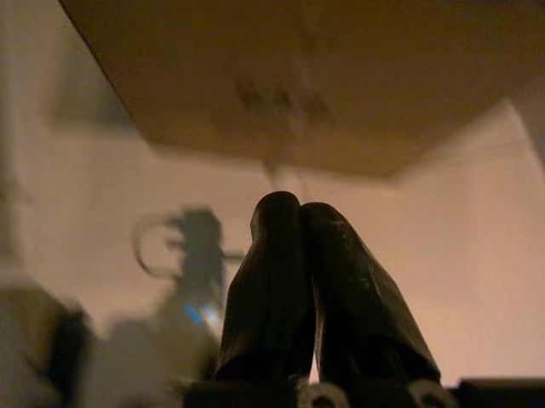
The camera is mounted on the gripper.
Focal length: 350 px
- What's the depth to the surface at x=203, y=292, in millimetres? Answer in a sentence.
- The z-distance from the camera to the surface at x=203, y=292 is 618 millimetres.
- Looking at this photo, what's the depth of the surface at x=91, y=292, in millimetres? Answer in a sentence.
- In camera coordinates, the surface at x=91, y=292 has a depth of 602 millimetres.
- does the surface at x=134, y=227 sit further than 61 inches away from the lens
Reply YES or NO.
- NO
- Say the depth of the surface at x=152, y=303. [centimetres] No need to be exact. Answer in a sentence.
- Relative to the camera, the surface at x=152, y=303 sits at a depth of 61 centimetres.
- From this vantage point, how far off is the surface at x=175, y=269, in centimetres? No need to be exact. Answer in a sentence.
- Relative to the camera, the surface at x=175, y=269 sits at a depth of 63 centimetres.
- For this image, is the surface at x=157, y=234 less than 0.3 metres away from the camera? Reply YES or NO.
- NO
